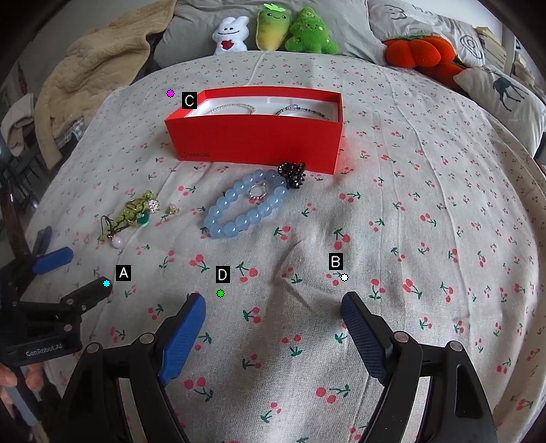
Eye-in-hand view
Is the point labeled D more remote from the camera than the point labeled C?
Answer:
No
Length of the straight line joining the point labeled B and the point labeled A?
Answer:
7.2 inches
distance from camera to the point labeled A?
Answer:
5.0 inches
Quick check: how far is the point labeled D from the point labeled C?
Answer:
18.6 inches
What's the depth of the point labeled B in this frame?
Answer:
5.1 inches
